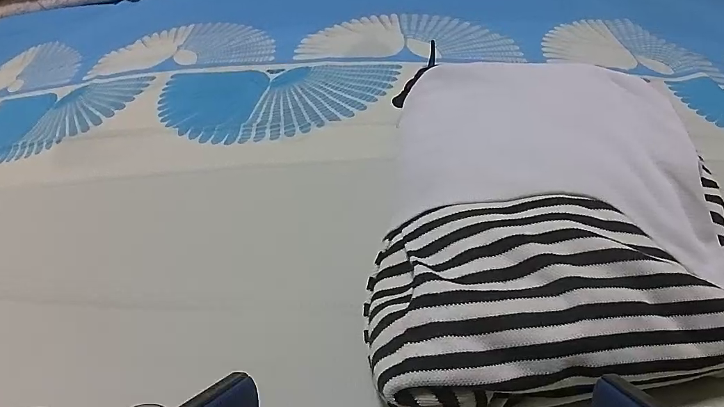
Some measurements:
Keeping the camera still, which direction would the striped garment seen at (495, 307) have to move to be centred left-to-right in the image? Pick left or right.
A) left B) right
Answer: A
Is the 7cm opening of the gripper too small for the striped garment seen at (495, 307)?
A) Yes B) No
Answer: A
